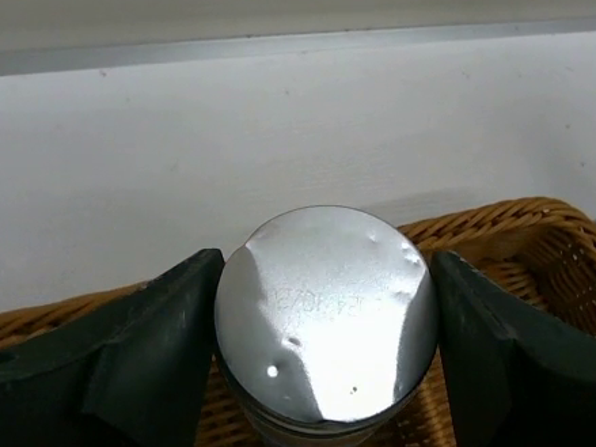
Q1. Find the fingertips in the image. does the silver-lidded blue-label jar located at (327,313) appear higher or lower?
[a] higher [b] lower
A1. [b]

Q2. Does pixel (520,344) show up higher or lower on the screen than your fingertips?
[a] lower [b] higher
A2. [a]

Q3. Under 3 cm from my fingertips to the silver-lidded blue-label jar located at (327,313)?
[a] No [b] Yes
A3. [b]

